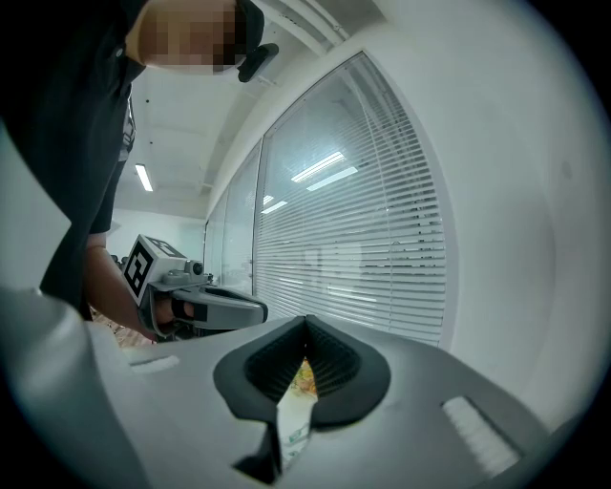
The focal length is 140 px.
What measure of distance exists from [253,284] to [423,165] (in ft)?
3.952

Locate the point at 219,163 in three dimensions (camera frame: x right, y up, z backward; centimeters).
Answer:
(-227.6, 208.2, -316.7)

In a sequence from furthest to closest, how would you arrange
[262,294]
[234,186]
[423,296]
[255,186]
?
[234,186] > [255,186] > [262,294] > [423,296]

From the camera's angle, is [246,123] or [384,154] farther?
[246,123]

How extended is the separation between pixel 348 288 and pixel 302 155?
767mm

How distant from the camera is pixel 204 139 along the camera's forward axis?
2281 millimetres

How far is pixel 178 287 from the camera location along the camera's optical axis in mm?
134

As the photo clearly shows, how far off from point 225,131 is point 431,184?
3497 millimetres

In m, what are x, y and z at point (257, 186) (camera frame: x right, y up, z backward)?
(-0.420, 0.487, -1.160)

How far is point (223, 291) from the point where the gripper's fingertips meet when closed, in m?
0.136

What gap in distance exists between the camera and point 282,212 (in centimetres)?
87.5

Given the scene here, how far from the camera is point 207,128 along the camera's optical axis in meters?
2.036

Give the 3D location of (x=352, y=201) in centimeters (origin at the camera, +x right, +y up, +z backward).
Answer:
(17.8, 15.9, -52.9)

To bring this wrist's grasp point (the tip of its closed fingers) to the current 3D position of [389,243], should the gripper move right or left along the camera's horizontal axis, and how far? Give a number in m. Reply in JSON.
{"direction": "right", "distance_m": 0.271}

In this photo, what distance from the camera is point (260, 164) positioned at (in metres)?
1.185

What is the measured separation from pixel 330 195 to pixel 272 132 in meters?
1.073

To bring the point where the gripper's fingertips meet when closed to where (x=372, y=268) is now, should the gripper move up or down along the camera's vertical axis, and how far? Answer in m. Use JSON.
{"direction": "down", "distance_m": 0.033}

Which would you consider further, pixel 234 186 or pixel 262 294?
pixel 234 186

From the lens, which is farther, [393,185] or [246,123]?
[246,123]

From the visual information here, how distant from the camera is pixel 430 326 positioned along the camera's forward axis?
1.001 ft

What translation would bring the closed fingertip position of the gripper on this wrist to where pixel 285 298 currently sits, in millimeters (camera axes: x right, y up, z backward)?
(-108, -259, -678)

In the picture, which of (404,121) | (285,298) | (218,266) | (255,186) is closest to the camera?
(404,121)

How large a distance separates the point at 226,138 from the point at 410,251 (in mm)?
3697

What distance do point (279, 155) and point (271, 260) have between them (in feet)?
2.554

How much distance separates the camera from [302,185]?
0.757 meters

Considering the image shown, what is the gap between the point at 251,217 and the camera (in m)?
1.190

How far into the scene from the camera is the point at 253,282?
3.526 feet
